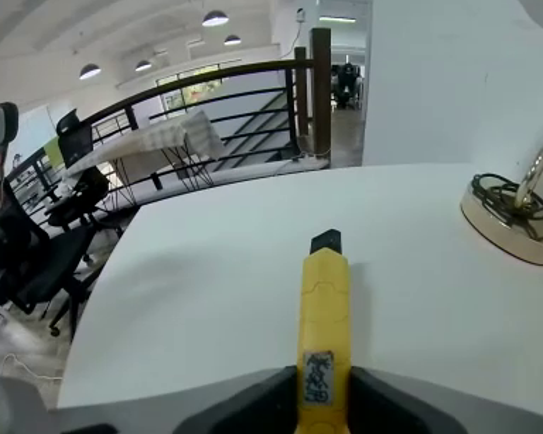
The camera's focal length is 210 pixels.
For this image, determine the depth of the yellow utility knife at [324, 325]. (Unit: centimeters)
9.3 cm.
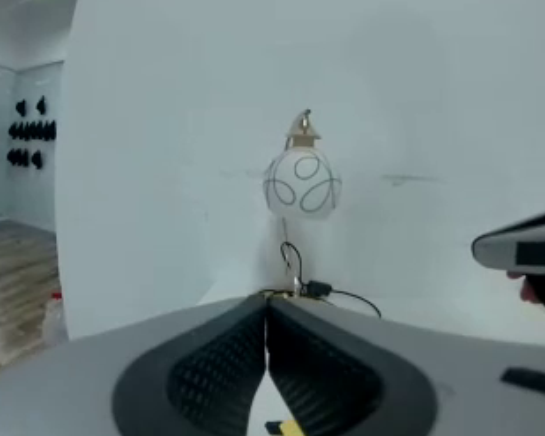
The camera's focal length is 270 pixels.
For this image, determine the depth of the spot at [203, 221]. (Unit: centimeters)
66.3 cm.
